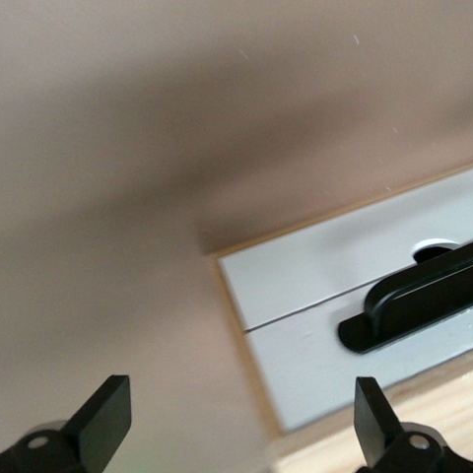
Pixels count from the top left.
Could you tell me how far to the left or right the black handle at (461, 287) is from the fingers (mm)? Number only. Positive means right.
+143

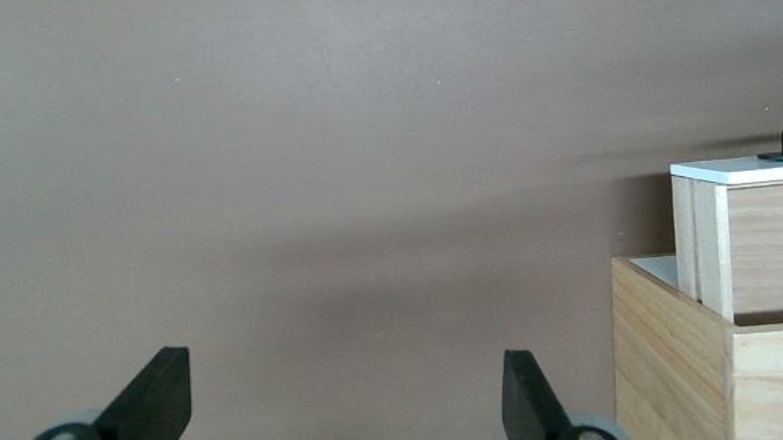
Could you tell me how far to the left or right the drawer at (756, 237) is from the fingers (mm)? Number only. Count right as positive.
+331

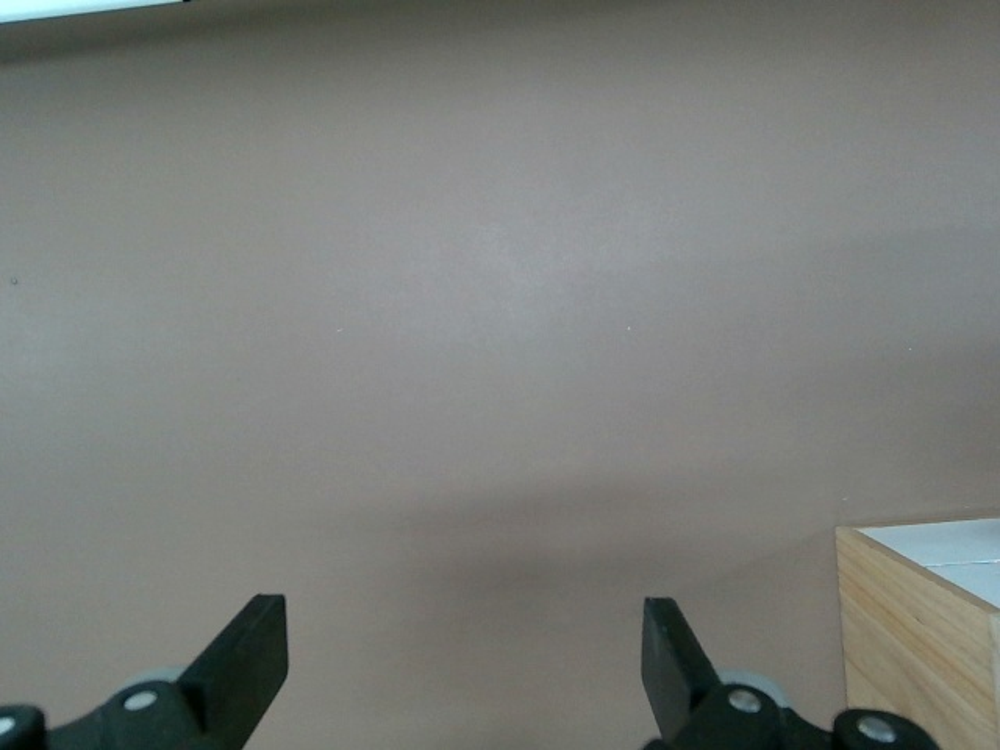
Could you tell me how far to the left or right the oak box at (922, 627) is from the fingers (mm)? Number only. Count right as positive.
+313

